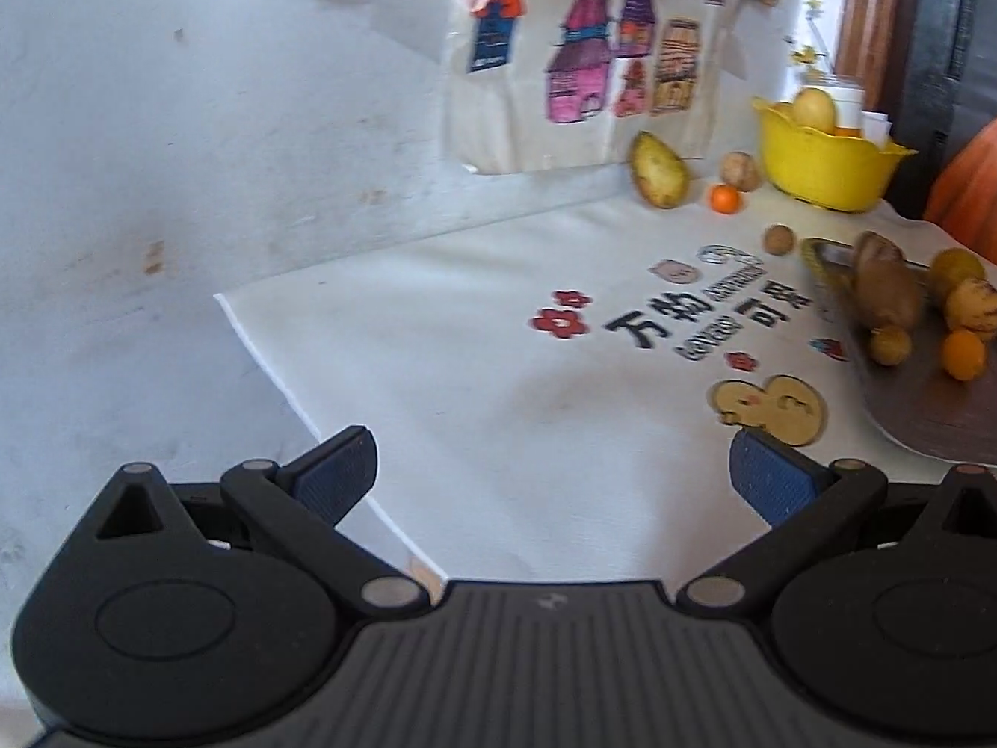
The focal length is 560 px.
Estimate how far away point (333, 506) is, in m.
0.11
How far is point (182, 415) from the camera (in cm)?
29.4
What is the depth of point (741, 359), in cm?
30.2
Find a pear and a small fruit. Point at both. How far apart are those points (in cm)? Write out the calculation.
Pear: at (658, 171), depth ≈ 49.4 cm
Small fruit: at (965, 353), depth ≈ 29.2 cm
Offset in the image plane ≈ 23.4 cm
Depth offset = 49.4 − 29.2 = 20.2 cm
Distance = √(offset in the image plane² + depth offset²) = √(23.4² + 20.2²) = 30.9 cm
